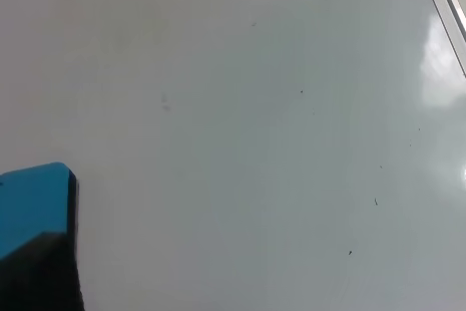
Query: Along the approach direction, how far is the eraser @ [36, 197] past the fingertips, in centimetres? Round it. Answer in JSON.
Result: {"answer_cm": 25}
Query: Along the direction of approach, how far does the whiteboard @ [251, 42] lie ahead of the tips, in centimetres? Round it. Answer in JSON.
Result: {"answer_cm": 36}
Query: Compute the lateral displacement of the eraser @ [36, 197] from the center of the fingertips. [centimetres] Round it. Answer in JSON. Count right as positive.
Result: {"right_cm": -18}
Query: how far sideways is the whiteboard @ [251, 42] from the tool tip
[centimetres] Round it. Answer in JSON. Positive means right.
Result: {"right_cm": -5}
